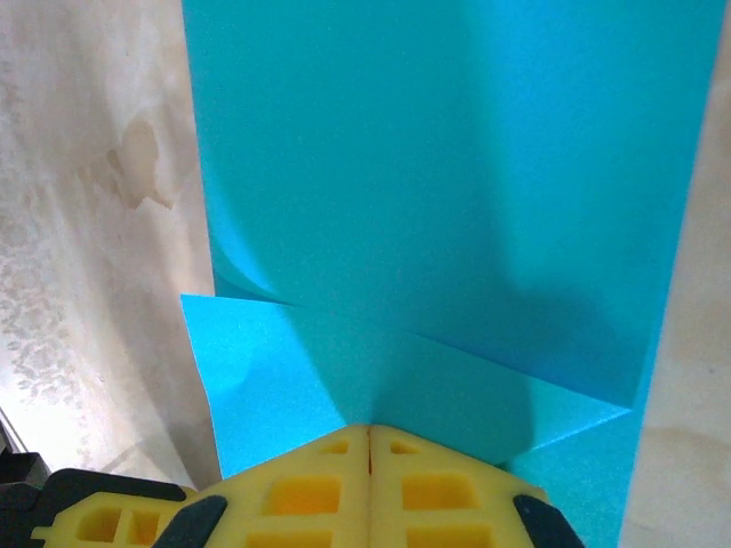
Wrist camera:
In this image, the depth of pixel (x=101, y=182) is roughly 17cm.
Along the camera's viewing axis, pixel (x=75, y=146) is 18cm out.
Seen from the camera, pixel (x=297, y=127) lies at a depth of 9cm.
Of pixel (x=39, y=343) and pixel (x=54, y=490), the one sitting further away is pixel (x=39, y=343).
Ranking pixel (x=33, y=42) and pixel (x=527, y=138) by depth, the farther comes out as pixel (x=33, y=42).
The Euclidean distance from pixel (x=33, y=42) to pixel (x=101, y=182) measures 7cm.
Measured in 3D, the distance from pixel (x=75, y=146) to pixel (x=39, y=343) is 20cm.
